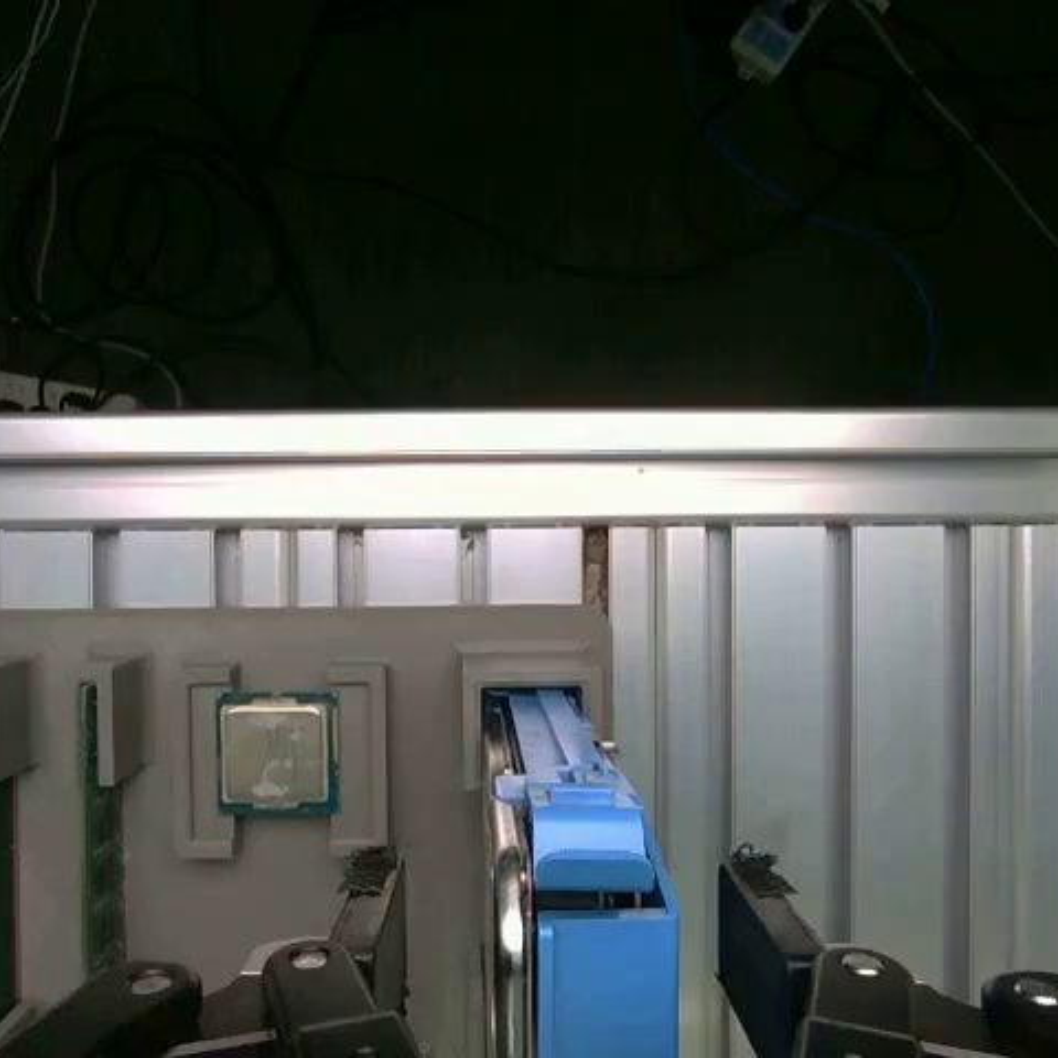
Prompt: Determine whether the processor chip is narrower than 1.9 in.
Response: Yes.

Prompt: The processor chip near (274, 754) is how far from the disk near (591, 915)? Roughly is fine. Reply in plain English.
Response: My estimate is 6 in.

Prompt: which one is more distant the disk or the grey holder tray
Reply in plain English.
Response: The grey holder tray.

